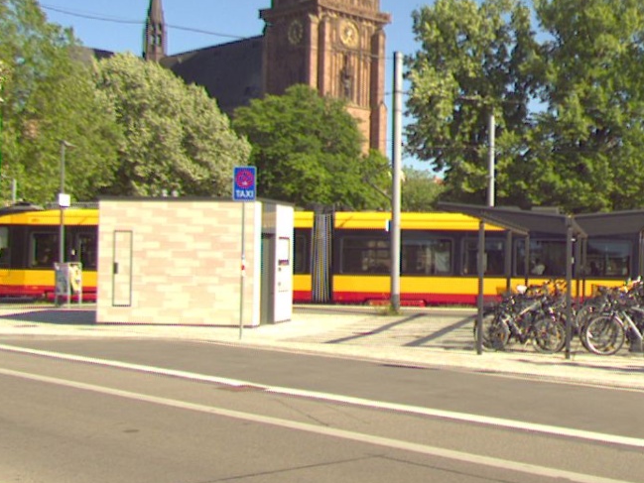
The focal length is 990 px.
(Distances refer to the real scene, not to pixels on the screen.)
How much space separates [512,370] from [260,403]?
171 inches

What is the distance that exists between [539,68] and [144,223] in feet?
133

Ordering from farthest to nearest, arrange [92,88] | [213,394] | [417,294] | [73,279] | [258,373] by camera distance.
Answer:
[92,88] > [417,294] > [73,279] > [258,373] > [213,394]

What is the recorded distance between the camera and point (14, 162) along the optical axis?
221ft

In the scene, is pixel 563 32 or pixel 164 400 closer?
pixel 164 400

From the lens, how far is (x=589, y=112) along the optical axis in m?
60.0

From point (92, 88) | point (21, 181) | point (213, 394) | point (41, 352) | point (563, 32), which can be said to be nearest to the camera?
point (213, 394)

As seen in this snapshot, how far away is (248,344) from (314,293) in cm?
1548

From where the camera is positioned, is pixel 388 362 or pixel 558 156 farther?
pixel 558 156

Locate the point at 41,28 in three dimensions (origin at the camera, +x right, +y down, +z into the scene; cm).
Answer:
(-1808, -1370, 6972)

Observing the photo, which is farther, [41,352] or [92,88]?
[92,88]

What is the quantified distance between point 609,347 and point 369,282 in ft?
56.9

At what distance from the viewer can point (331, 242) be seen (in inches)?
1349

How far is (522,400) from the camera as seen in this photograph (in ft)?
36.5

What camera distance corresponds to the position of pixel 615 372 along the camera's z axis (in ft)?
46.5

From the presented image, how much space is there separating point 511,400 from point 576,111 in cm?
4701

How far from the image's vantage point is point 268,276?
24.1m

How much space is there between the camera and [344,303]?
33979 millimetres

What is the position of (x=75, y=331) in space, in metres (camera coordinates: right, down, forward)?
(-5.19, 1.90, 22.86)

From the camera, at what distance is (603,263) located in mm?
31586

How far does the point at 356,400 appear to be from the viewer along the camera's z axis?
11441 millimetres

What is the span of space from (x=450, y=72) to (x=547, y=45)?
28.6 feet

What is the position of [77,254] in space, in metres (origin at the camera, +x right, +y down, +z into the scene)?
(-8.29, 0.44, 36.68)
